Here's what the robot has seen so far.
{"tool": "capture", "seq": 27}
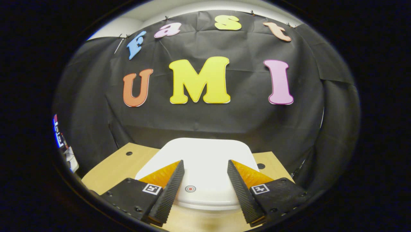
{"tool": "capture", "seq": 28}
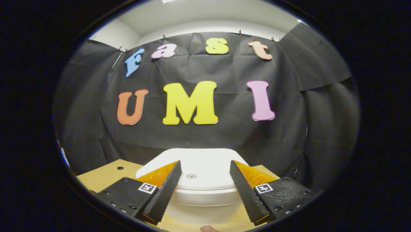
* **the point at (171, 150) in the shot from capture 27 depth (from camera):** 21.5 centimetres
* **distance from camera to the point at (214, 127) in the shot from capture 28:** 60.7 centimetres
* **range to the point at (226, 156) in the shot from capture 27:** 19.8 centimetres
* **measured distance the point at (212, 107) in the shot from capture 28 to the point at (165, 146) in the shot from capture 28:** 40.5 centimetres
